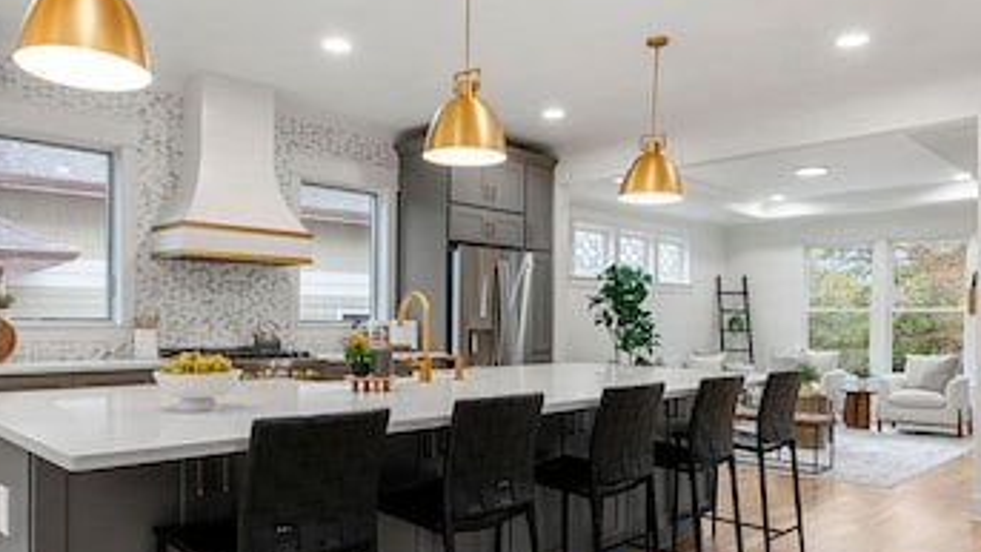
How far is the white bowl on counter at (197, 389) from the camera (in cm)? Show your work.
Edges: (155, 383), (240, 381)
Real size ≈ 25.0 cm
Size in the image = √((240 - 155)² + (383 - 381)²) = 85 px
Focal length ≈ 800 px
Depth = focal length · real size / size in the image = 800 · 25.0 / 85 = 235.3 cm
